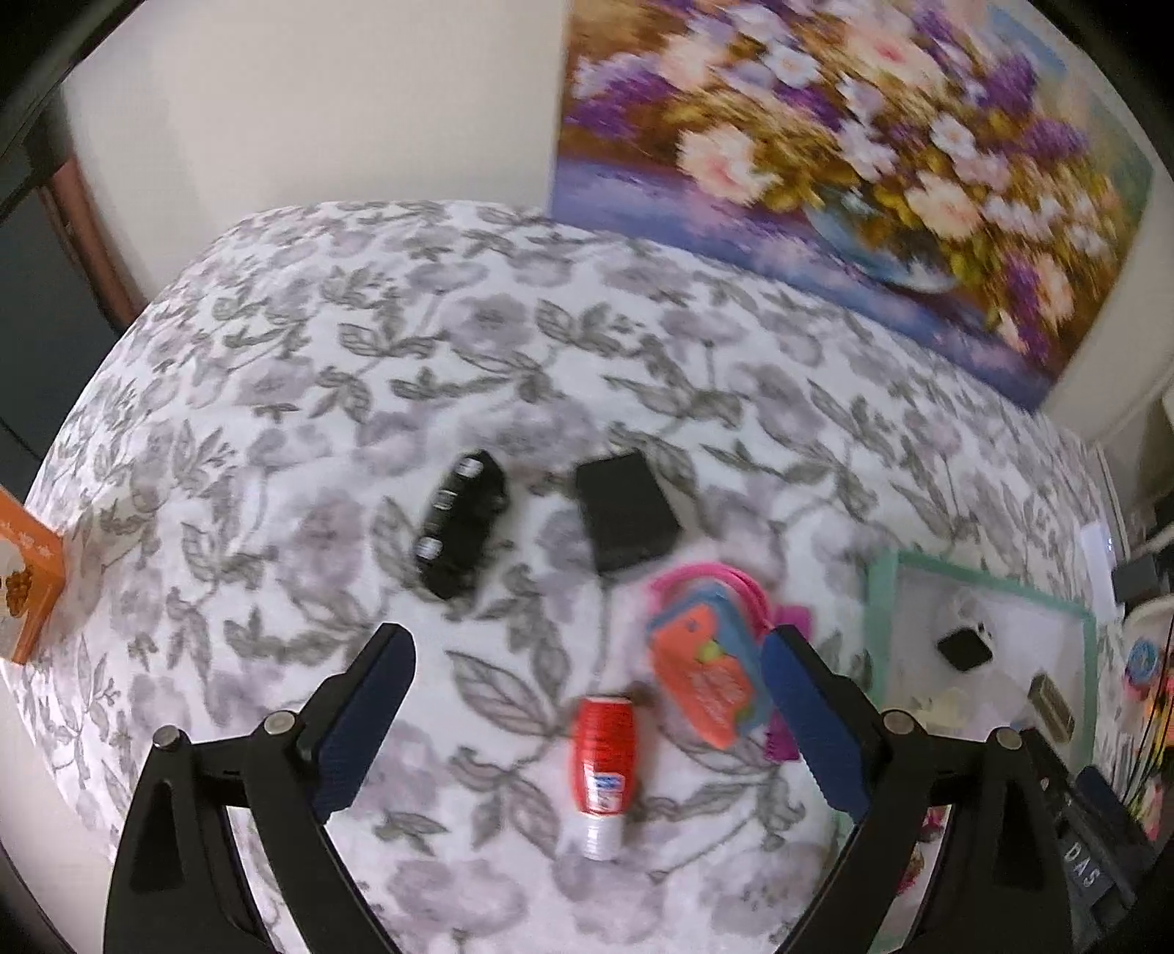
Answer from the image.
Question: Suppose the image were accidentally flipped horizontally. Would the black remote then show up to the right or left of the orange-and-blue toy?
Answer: right

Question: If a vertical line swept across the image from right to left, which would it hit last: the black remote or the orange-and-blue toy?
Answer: the black remote

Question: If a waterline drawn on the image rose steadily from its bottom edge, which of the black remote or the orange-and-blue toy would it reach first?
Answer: the orange-and-blue toy

